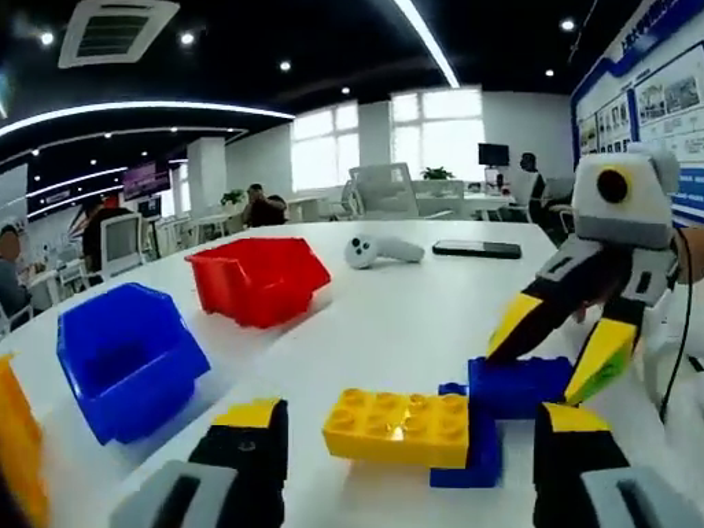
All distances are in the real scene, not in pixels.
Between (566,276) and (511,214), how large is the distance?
231.8cm

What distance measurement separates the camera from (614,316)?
3.69 inches

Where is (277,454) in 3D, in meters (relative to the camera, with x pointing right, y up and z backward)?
(-0.028, -0.064, -0.082)

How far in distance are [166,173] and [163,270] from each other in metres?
2.616

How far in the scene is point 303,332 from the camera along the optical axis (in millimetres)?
287

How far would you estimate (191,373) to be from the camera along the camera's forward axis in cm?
18.0

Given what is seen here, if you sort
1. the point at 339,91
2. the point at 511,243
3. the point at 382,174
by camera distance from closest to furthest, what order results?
the point at 511,243, the point at 382,174, the point at 339,91

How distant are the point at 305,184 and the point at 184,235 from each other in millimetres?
2469

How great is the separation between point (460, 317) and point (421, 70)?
4511 millimetres

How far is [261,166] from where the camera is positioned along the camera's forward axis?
568.1cm

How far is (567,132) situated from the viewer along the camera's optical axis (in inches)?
124.51

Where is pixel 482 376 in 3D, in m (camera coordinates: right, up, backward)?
(0.064, -0.057, -0.128)

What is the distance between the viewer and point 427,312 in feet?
0.993

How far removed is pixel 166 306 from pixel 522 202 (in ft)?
8.285

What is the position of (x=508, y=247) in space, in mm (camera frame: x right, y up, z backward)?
(290, 33, -485)

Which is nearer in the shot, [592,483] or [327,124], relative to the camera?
[592,483]

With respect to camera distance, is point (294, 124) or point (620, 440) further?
point (294, 124)

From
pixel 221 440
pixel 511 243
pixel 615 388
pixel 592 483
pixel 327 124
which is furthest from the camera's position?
pixel 327 124

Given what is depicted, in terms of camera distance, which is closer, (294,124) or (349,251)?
(349,251)

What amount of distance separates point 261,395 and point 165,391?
7.6 centimetres

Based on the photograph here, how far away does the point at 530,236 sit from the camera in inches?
23.80

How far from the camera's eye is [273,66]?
3.137 metres

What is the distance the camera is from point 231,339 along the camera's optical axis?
0.286 metres
